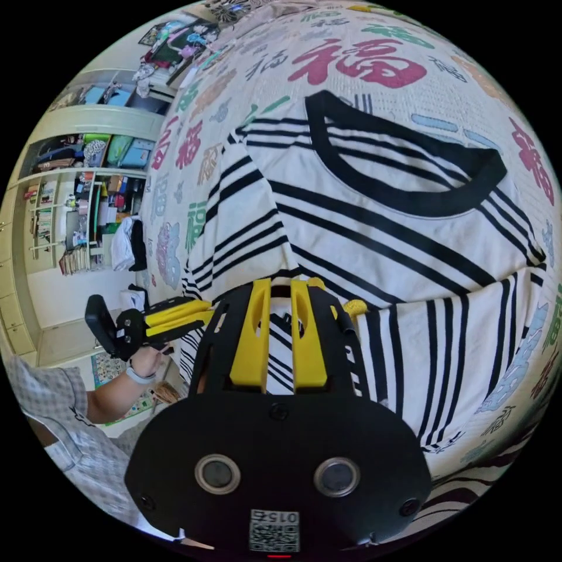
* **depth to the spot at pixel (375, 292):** 11.9 centimeters
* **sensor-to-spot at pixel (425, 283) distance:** 9.6 centimeters
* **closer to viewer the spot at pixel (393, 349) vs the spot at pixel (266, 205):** the spot at pixel (393, 349)
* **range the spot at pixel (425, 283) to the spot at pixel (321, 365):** 10.5 centimeters
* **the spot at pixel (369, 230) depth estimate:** 11.4 centimeters
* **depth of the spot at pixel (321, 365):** 6.3 centimeters
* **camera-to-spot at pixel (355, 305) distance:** 12.9 centimeters
